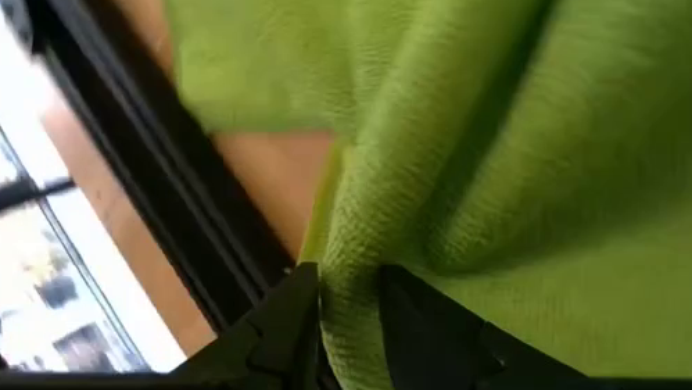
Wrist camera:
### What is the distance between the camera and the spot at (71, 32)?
24.6 centimetres

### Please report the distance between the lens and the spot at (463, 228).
11.4 centimetres

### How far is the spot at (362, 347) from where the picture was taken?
10.7 centimetres

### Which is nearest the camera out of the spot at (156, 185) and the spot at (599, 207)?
The spot at (599, 207)

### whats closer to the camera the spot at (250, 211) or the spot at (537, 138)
The spot at (537, 138)

